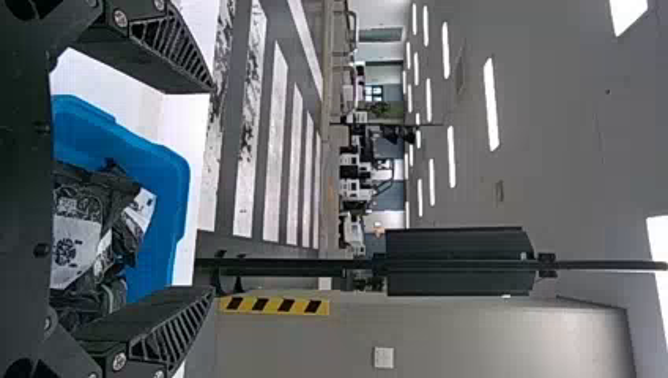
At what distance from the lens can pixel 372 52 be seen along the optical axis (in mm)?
7870

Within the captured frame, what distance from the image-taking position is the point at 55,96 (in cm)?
31.1

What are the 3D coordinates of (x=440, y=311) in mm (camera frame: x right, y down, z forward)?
(669, 821, 2260)

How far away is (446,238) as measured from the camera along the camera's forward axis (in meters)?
1.734

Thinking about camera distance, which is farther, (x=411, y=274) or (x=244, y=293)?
(x=244, y=293)

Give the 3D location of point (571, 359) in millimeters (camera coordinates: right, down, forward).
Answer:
(1447, 1079, 2117)

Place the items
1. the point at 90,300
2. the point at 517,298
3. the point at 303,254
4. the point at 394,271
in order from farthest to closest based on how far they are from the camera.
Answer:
the point at 303,254 → the point at 517,298 → the point at 394,271 → the point at 90,300

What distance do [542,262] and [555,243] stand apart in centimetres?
177.2

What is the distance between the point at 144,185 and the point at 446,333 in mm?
2212

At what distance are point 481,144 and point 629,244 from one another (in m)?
3.077

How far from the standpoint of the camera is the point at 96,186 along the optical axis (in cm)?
34.0

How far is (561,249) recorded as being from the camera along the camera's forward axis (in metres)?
2.926

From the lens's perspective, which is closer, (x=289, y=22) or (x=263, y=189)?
(x=263, y=189)

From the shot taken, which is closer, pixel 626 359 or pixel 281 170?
pixel 626 359

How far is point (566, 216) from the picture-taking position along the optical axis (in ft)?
9.356

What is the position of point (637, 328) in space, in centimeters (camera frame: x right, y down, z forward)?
(180.6, 85.6, 206.1)

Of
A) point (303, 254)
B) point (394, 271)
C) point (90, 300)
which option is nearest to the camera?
point (90, 300)

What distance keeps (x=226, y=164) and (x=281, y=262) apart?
3.825 feet

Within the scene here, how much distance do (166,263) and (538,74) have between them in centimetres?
379.9

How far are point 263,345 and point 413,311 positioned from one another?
1054 mm

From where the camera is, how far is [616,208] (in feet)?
7.402

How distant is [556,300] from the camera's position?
8.874 ft

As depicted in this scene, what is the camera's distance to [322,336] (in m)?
2.321
